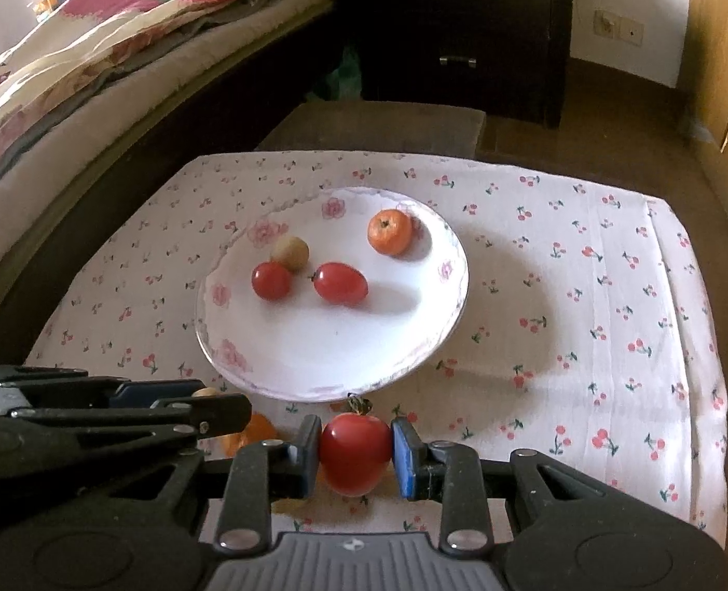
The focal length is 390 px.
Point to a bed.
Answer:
[38, 105]

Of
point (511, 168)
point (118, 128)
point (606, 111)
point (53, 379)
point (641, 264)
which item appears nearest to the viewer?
point (53, 379)

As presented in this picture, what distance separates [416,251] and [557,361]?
0.126 meters

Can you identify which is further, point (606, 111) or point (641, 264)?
point (606, 111)

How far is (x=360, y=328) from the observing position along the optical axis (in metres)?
0.255

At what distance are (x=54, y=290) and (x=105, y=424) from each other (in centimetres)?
35.0

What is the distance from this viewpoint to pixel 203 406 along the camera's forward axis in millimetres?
146

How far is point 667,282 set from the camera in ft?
0.789

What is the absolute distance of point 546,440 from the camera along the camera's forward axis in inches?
7.66

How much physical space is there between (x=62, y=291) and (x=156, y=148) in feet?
0.744

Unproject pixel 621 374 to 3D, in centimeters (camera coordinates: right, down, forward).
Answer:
(16.8, 4.7, 20.7)

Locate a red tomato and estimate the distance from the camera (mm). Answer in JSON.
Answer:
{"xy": [355, 455], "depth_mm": 122}

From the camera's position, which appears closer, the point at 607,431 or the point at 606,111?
the point at 607,431

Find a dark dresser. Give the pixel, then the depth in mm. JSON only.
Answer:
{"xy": [458, 38], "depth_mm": 784}

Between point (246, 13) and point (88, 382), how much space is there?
0.679 meters

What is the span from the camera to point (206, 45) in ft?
1.515

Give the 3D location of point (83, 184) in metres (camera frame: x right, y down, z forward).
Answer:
(-0.330, -0.142, 0.358)

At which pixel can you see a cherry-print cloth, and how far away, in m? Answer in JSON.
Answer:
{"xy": [583, 297], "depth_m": 0.249}

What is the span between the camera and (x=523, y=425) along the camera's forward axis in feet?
0.666

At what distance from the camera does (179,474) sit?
0.234 ft

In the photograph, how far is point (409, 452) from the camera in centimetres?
10.2
